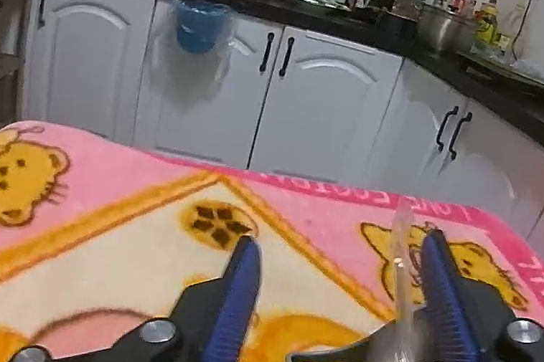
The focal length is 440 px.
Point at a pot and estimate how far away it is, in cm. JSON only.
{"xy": [443, 31], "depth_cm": 147.0}
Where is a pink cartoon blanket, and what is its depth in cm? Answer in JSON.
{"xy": [61, 239], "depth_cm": 36.3}
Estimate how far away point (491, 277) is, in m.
0.54
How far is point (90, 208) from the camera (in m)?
0.42
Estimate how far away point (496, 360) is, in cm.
6.9
